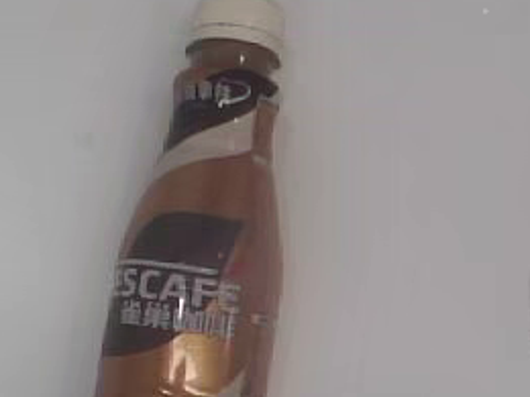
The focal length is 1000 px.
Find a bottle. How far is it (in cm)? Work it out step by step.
Position in the image: (198, 269)
Edges: (132, 226), (281, 250)
Size in the image = sqrt((281 - 132)^2 + (250 - 226)^2) = 151 px
Physical size ≈ 5.0 cm
Depth = focal length * physical size / size in the image = 1000 * 5.0 / 151 = 33.1 cm
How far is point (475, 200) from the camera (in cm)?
37.3
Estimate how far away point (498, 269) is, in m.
0.373
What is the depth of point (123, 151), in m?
0.369
